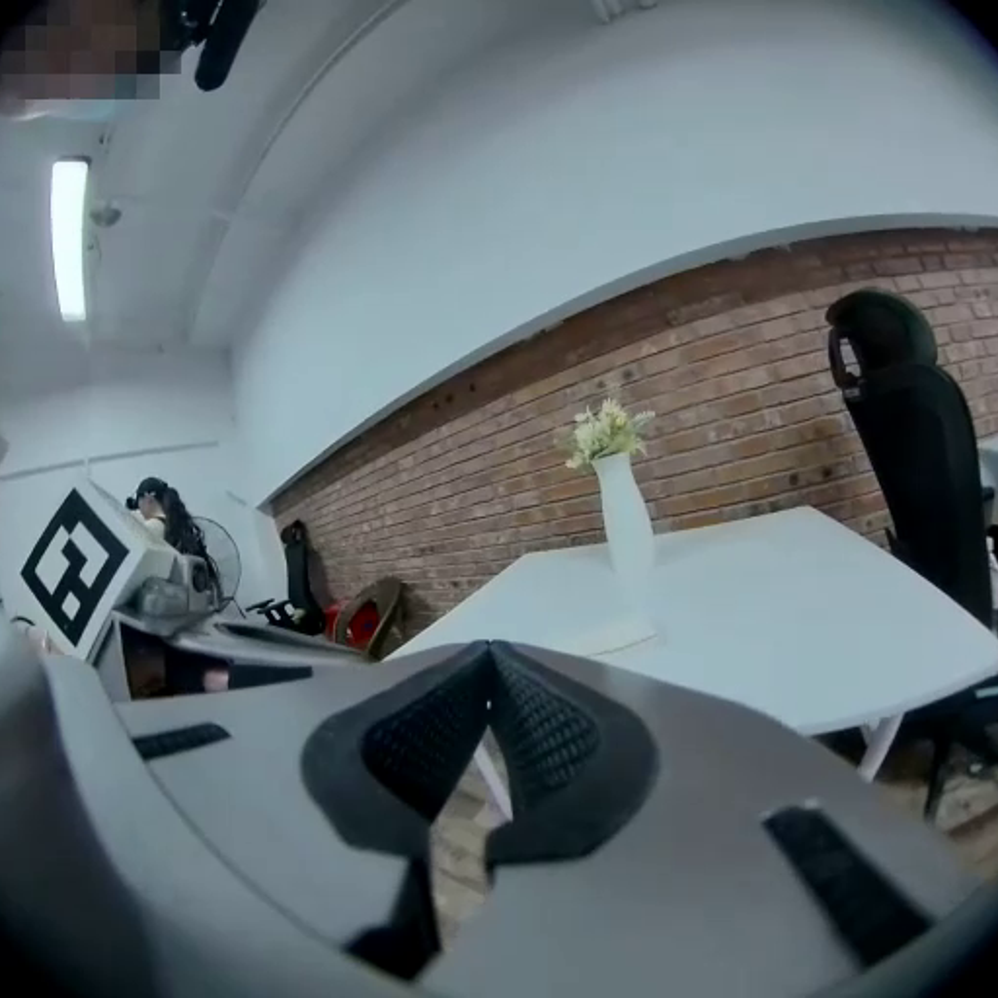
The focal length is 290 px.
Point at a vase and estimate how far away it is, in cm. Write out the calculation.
Position in the image: (626, 517)
Edge pixels: (606, 541), (652, 532)
Size in pixels = sqrt((652 - 606)**2 + (541 - 532)**2) = 47 px
Physical size ~ 9.2 cm
Distance = focal length * physical size / size in pixels = 290 * 9.2 / 47 = 56.8 cm
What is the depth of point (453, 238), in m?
0.877
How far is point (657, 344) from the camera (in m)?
0.743
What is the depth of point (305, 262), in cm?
141.5
